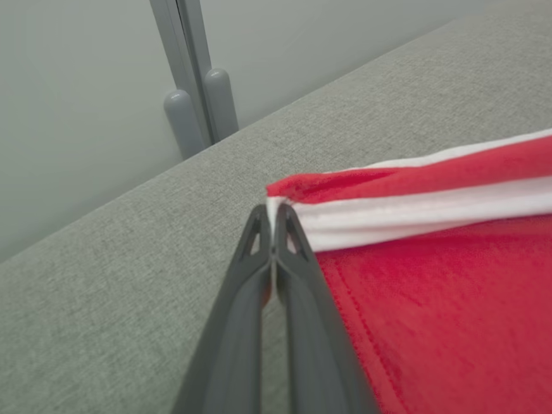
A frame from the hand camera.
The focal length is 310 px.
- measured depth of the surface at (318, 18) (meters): 0.466
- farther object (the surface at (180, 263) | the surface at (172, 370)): surface at (180, 263)
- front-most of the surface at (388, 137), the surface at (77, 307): surface at (77, 307)
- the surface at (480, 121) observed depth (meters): 0.173
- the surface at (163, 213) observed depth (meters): 0.160
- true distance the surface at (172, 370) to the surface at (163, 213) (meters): 0.076
